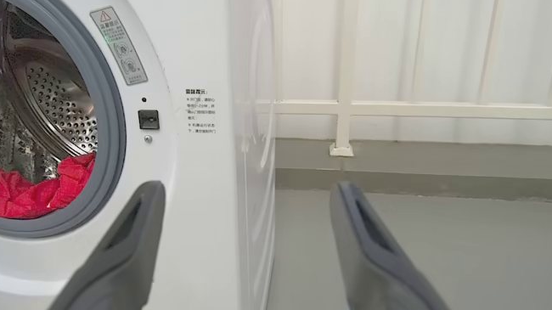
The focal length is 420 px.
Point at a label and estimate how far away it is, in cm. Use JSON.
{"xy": [104, 17], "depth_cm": 41.4}
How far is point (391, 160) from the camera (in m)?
1.32
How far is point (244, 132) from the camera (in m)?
0.46
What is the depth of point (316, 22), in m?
1.37
